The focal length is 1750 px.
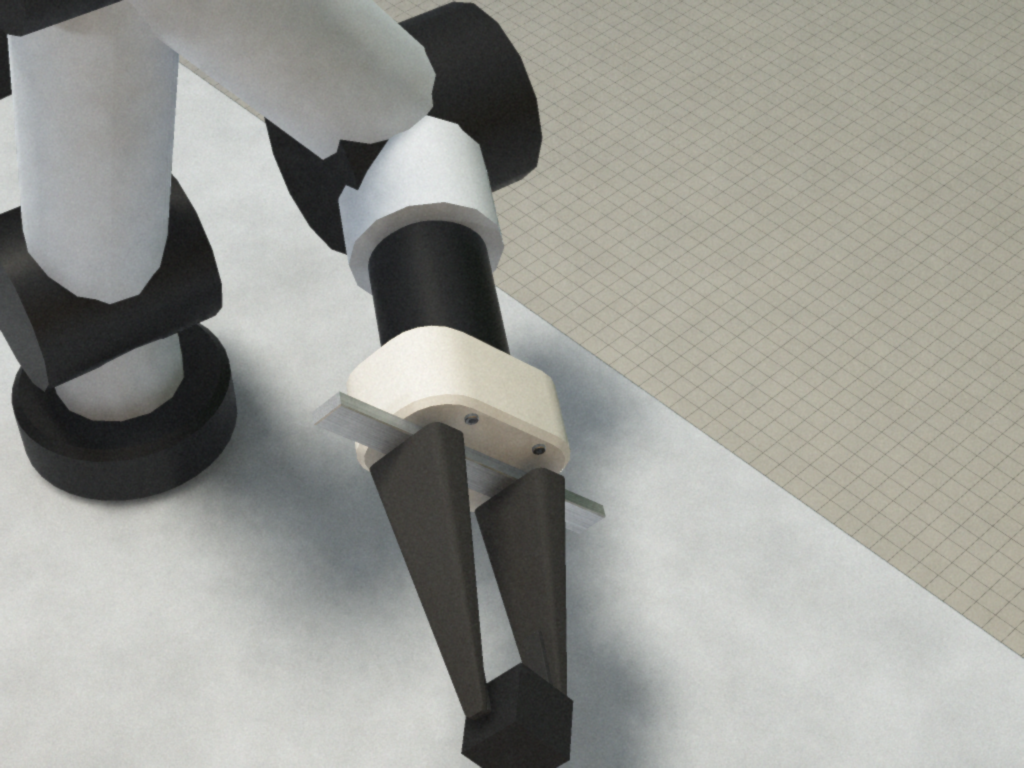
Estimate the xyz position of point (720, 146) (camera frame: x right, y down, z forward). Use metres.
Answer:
(0.243, -0.277, 2.045)

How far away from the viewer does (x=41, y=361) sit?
29.48 inches

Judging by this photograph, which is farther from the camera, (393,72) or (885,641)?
(885,641)

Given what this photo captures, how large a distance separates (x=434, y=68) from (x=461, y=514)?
199 mm

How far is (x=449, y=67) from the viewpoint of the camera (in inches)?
26.99

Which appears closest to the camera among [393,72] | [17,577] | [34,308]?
[393,72]

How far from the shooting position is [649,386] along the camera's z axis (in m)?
1.77

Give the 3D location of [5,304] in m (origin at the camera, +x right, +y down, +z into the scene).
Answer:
(-0.221, -0.035, 0.764)

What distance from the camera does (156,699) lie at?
74.2cm

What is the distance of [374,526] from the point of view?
808 millimetres

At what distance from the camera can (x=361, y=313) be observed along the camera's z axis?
2.982 feet

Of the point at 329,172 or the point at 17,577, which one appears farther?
the point at 17,577

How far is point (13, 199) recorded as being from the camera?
0.98 meters

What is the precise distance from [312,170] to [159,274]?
3.91 inches

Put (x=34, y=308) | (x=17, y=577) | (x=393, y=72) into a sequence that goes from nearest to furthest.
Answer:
(x=393, y=72)
(x=34, y=308)
(x=17, y=577)

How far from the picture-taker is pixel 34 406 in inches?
32.08

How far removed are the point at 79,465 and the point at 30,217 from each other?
0.14 meters

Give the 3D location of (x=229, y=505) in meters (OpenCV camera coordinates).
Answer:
(-0.132, 0.057, 0.818)

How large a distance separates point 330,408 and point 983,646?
34.0cm

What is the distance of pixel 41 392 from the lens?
0.82 meters

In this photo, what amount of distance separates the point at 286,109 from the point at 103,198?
0.09 metres

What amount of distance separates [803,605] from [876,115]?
55.47 inches
